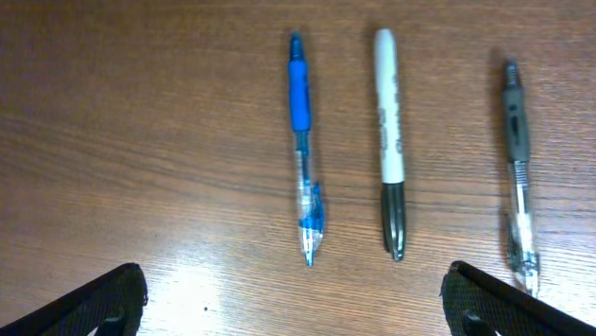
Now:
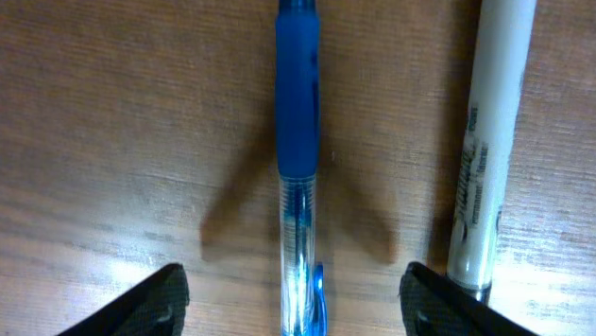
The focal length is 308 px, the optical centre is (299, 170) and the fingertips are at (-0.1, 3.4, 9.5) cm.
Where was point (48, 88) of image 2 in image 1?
[192, 102]
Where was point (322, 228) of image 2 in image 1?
[318, 161]
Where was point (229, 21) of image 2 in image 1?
[269, 68]
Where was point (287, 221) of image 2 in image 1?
[297, 153]
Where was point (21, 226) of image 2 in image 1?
[171, 171]
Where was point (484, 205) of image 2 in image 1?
[388, 138]
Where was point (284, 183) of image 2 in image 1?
[295, 135]
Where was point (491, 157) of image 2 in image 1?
[387, 115]
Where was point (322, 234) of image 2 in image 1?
[318, 165]
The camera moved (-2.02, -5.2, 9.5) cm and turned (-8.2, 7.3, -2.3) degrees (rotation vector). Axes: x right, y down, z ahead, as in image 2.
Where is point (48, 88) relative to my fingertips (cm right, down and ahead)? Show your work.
In image 1: (192, 102)
Lens distortion: small
With the camera's turn undone = (192, 102) rotated by (8.2, -7.3, 2.3) degrees = (144, 43)
Parallax in x = 144 - 48 = 96 px
Pixels from centre = 144 - 299 = -155 px
Depth = (focal length * move right - pixels from centre * move ahead) / parallax = (308 * (-2.02) - (-155) * 9.5) / 96 = (-622.16 - (-1472.5)) / 96 = 850.34 / 96 = 8.9 cm
Right of the camera = (x - centre x) * depth / focal length = (48 - 299) * 8.9 / 308 = -7.3 cm
Down from the camera = (y - centre y) * depth / focal length = (88 - 170) * 8.9 / 308 = -2.4 cm
From the fingertips = (right, down, depth) - fingertips = (-7.3, -2.4, 8.9) - (-0.1, 3.4, 9.5) = (-7.2, -5.8, -0.6) cm
If I closed now, would that point be between the fingertips? no
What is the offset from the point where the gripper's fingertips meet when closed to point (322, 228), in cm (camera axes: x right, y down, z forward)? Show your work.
In image 1: (318, 161)
Lens distortion: small
With the camera's turn undone = (318, 161) rotated by (8.2, -7.3, 2.3) degrees = (280, 116)
Parallax in y = 116 - 228 = -112 px
Pixels from centre = 116 - 170 = -54 px
Depth = (focal length * move down - pixels from centre * move ahead) / parallax = (308 * (-5.2) - (-54) * 9.5) / (-112) = (-1601.6 - (-513)) / (-112) = -1088.6 / (-112) = 9.7 cm
Right of the camera = (x - centre x) * depth / focal length = (322 - 299) * 9.7 / 308 = 0.7 cm
Down from the camera = (y - centre y) * depth / focal length = (228 - 170) * 9.7 / 308 = 1.8 cm
From the fingertips = (right, down, depth) - fingertips = (0.7, 1.8, 9.7) - (-0.1, 3.4, 9.5) = (0.8, -1.6, 0.2) cm
If I closed now, would that point be between the fingertips? maybe
